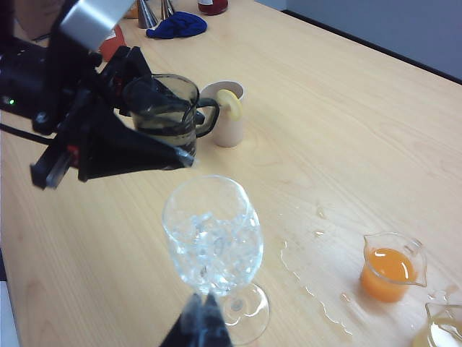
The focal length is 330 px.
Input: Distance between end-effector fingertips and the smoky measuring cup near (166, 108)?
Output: 180 millimetres
